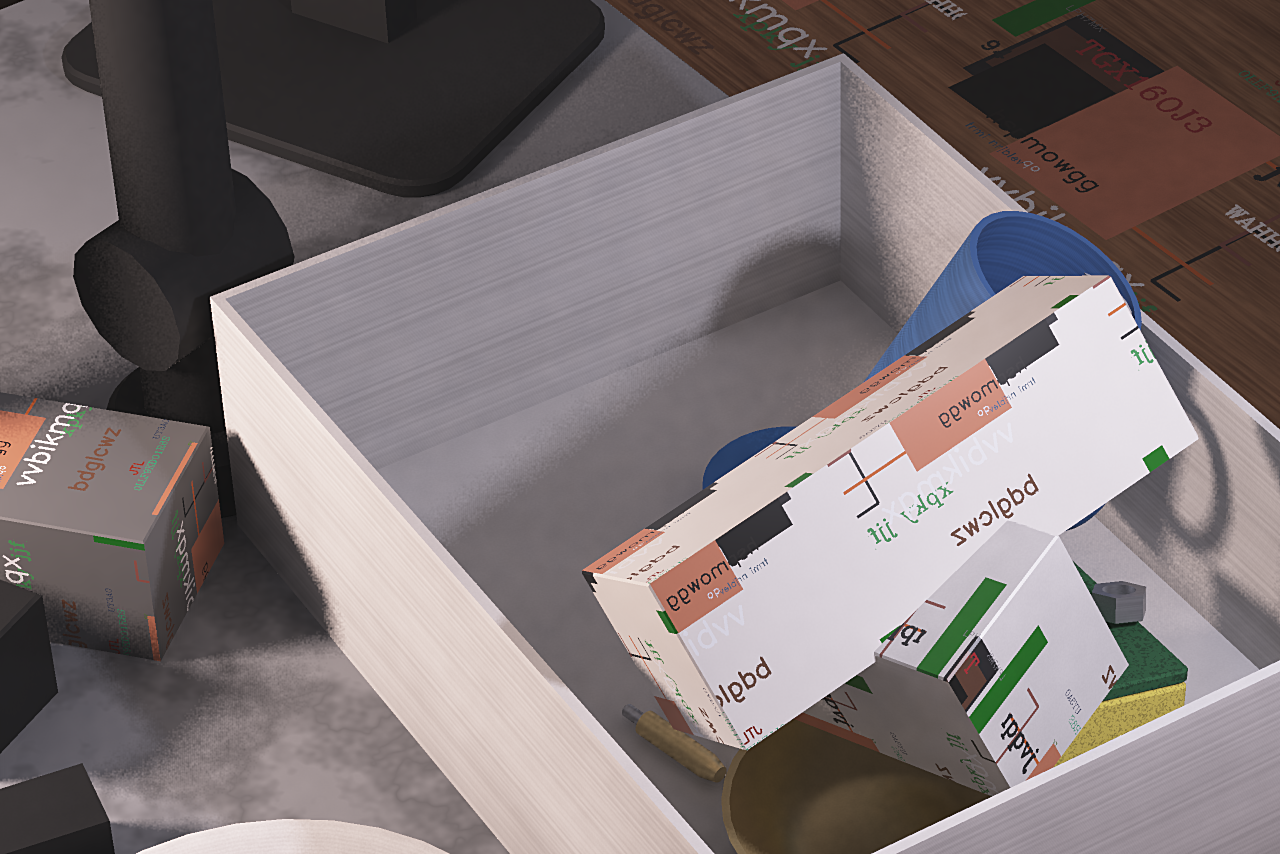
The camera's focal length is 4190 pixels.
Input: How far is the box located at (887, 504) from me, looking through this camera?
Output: 1.46 m
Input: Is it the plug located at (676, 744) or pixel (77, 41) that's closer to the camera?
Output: the plug located at (676, 744)
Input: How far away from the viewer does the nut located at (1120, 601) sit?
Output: 1.56 m
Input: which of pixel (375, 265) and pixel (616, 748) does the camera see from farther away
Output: pixel (375, 265)
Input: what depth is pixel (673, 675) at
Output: 1.47 m
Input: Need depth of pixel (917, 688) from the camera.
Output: 1.46 m
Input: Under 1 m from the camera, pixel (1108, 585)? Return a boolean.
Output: false
